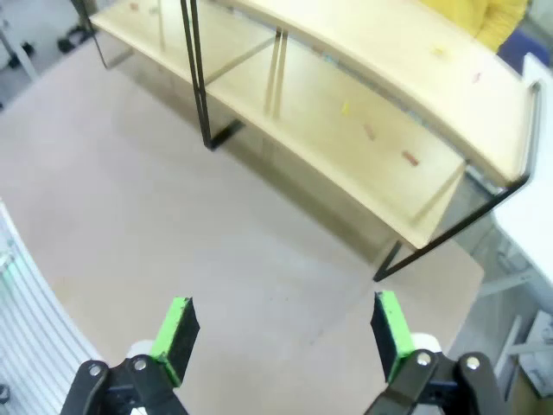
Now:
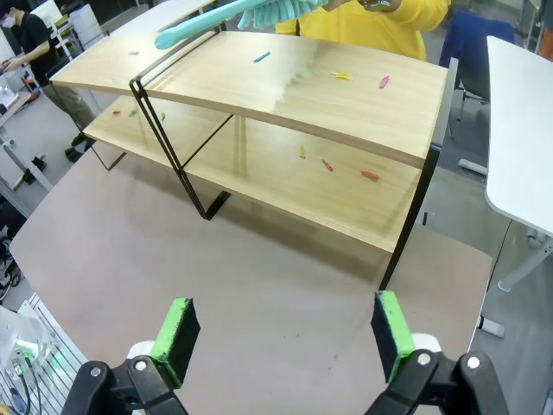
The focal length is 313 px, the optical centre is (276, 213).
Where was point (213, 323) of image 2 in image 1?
[197, 268]
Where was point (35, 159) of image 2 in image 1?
[25, 44]
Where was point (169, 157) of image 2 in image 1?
[193, 70]
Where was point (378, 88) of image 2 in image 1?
[470, 81]
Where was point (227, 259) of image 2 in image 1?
[224, 199]
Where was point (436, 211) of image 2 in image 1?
hidden
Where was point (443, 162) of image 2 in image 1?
hidden
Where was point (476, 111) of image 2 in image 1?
hidden
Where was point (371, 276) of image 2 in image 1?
[372, 256]
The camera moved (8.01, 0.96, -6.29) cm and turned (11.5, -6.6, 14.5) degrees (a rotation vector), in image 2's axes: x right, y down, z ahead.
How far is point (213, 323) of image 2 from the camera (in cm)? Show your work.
Match in image 1: (197, 268)
Lens distortion: too large to triangulate
Depth by eye: about 54.7 cm
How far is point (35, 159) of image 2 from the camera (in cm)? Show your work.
Match in image 1: (25, 44)
Lens distortion: too large to triangulate
Depth by eye: about 244.3 cm
